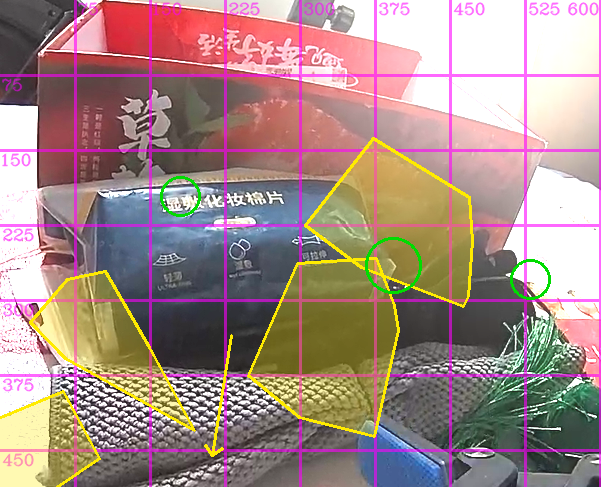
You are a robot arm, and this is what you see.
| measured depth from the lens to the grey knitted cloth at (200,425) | 8 inches |
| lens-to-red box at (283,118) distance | 12 inches |
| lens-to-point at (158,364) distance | 9 inches |
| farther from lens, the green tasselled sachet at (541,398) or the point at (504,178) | the point at (504,178) |
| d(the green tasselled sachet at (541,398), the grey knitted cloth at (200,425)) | 7 inches |
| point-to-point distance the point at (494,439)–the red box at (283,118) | 8 inches |
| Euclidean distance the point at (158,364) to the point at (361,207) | 5 inches |
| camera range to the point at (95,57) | 10 inches |
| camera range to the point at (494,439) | 10 inches |
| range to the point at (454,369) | 10 inches |
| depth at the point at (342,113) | 12 inches |
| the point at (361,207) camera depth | 11 inches |
